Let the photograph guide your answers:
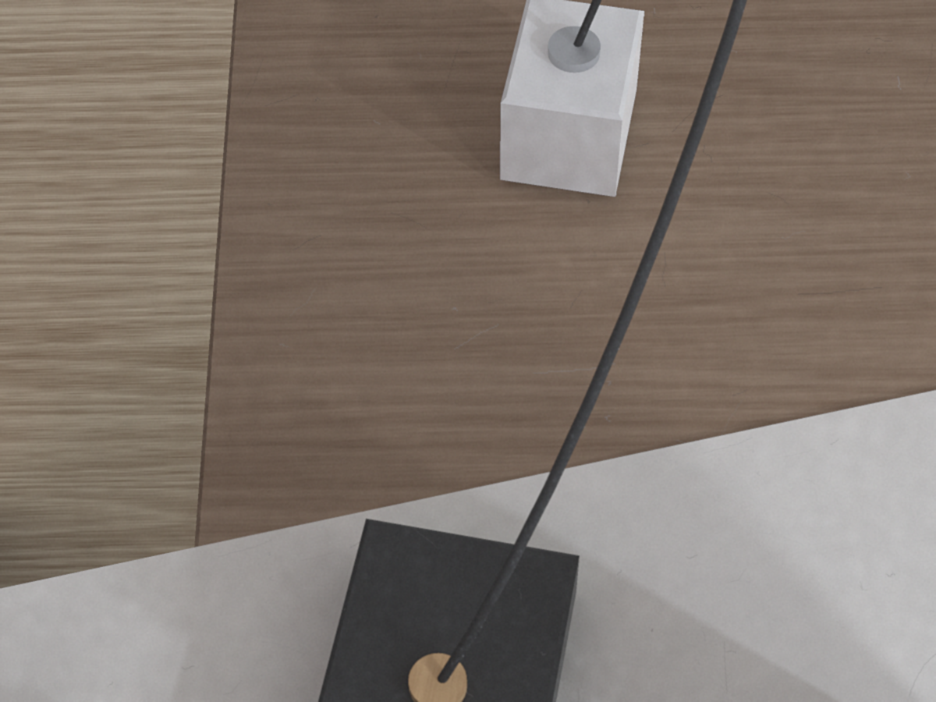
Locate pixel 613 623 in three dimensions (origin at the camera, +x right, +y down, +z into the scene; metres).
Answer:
(0.057, 0.106, 0.689)

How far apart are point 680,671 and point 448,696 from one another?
10.0 centimetres

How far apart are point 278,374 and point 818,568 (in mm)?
240

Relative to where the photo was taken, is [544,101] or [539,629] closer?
[539,629]

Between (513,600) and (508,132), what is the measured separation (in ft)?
0.741

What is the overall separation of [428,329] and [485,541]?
5.15 inches

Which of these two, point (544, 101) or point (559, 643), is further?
point (544, 101)

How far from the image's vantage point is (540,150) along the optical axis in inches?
30.95

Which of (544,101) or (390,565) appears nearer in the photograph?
(390,565)

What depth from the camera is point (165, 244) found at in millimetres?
1802

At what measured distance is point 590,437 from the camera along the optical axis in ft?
2.423

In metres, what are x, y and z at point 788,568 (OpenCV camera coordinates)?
(0.127, 0.086, 0.701)

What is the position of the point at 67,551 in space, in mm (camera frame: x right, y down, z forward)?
(-365, 182, 1612)

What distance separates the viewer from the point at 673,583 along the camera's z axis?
698mm

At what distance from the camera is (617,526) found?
713 mm

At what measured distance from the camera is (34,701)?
0.675m

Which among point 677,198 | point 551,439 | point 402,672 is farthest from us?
point 551,439

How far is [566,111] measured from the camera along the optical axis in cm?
76.1

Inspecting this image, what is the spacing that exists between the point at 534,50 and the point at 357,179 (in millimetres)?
103

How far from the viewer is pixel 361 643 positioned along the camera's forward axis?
64.8 cm

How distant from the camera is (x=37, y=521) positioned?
162.9 cm

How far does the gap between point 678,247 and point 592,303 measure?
1.96 inches

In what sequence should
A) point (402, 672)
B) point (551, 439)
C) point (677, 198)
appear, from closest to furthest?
point (677, 198)
point (402, 672)
point (551, 439)
